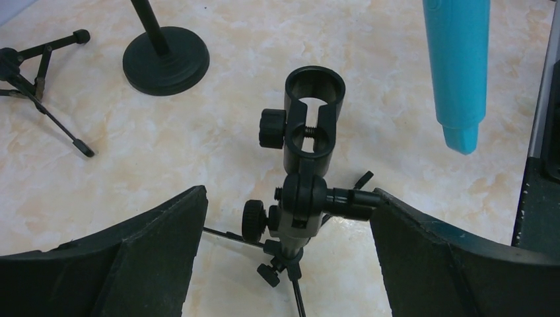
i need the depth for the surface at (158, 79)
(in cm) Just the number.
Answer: 35.0
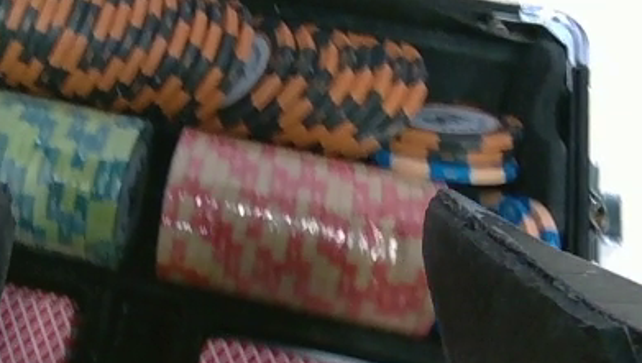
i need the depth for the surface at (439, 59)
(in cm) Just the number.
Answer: 20.8
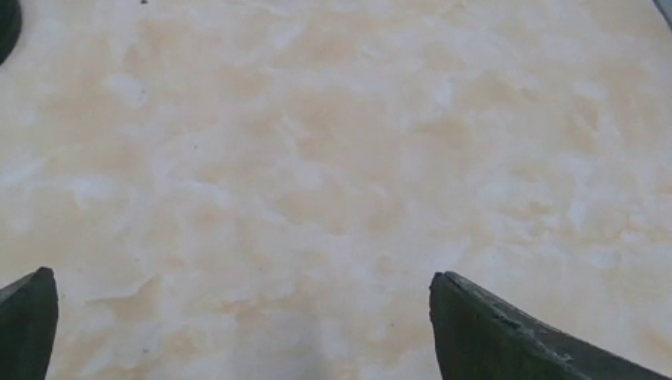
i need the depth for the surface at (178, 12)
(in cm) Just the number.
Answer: 32.2
